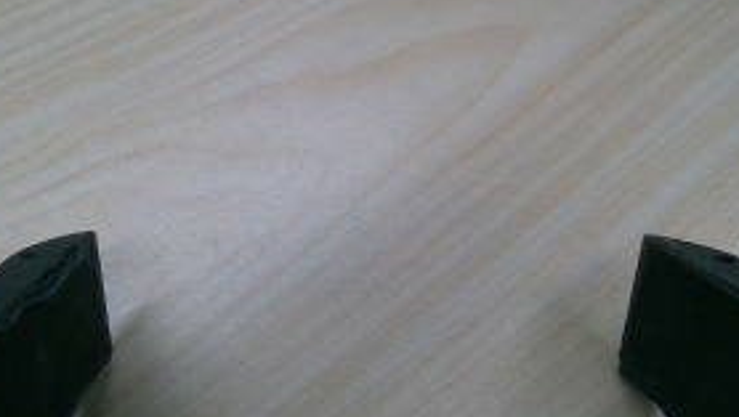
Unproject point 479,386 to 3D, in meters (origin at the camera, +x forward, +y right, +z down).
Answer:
(0.097, 0.018, 0.030)

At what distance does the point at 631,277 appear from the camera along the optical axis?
0.109m

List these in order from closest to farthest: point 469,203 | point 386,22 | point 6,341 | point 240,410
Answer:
point 6,341 < point 240,410 < point 469,203 < point 386,22

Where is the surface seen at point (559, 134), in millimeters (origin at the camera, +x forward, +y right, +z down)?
(124, 39, -15)

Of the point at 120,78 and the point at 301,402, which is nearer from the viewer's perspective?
the point at 301,402

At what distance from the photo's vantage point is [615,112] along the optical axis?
12.8 cm

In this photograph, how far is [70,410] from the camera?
72 millimetres

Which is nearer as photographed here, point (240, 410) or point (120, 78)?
point (240, 410)

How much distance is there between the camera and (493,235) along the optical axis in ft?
0.363

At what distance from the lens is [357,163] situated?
0.382 ft

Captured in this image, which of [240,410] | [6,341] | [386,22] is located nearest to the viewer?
[6,341]

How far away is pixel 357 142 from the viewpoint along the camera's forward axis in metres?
0.119

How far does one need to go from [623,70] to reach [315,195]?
0.245ft

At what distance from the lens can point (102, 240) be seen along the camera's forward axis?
0.341 feet

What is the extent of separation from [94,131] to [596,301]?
0.103m

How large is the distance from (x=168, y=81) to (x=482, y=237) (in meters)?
0.074

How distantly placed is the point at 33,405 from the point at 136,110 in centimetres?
7.1

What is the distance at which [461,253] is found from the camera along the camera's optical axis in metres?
0.108

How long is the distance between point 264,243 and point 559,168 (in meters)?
0.060

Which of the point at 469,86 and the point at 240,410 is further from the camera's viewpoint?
the point at 469,86

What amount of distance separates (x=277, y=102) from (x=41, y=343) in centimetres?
7.2

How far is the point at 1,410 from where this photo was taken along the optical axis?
5.8 cm

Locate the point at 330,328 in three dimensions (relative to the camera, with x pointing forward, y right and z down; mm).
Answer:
(99, -7, 21)
